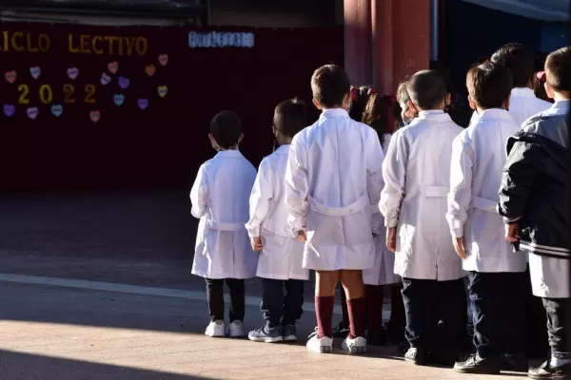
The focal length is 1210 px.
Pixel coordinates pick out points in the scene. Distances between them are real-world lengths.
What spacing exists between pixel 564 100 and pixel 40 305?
4.50 metres

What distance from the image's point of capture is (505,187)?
5.69m

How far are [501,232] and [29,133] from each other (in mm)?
14367

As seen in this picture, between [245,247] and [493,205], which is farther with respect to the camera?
[245,247]

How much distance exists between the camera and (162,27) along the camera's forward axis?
797 inches

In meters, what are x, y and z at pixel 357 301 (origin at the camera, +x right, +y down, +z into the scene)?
(0.40, 0.63, 6.77)

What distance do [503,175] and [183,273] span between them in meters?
5.40

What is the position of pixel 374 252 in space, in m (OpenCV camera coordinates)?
(0.50, 0.35, 6.80)

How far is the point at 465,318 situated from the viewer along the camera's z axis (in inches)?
274

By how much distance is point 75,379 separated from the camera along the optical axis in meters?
6.20

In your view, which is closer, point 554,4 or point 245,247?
point 245,247

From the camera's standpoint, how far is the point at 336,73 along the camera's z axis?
6.81 m

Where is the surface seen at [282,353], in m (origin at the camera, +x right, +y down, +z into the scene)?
(-0.02, 0.92, 6.80)

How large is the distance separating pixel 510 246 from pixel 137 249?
22.7 feet

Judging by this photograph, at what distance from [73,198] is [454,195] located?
42.9 ft

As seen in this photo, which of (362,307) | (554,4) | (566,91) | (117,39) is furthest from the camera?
(117,39)

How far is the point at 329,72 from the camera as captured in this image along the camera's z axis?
6801 millimetres

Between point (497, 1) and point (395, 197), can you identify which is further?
point (497, 1)

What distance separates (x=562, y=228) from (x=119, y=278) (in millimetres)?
5537

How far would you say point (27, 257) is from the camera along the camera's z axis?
11.8 meters

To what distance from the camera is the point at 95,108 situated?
20.0 m

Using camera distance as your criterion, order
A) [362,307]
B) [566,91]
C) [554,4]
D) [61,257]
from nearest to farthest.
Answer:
1. [566,91]
2. [362,307]
3. [61,257]
4. [554,4]

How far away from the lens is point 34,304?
8.79 m
